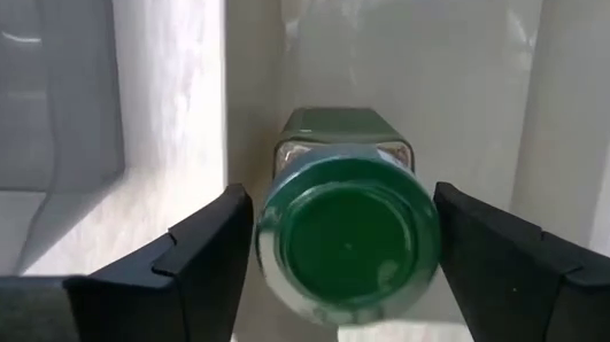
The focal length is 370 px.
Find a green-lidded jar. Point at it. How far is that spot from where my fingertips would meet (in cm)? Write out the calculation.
Where the fingertips would meet: at (339, 204), depth ≈ 11.0 cm
Green-lidded jar: at (349, 226), depth ≈ 8.1 cm
Forward = object depth − fingertip depth = 8.1 − 11.0 = -2.9 cm
Right of the fingertips ≈ 0.0 cm
Down from the fingertips ≈ 0.0 cm
Straight-line distance = √(forward² + right² + down²) = √((-2.9)² + 0.0² + 0.0²) = 2.9 cm
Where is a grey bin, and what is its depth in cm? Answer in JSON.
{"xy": [30, 139], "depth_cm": 20.1}
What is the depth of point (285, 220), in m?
0.083
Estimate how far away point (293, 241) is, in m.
0.083
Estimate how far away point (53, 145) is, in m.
0.201
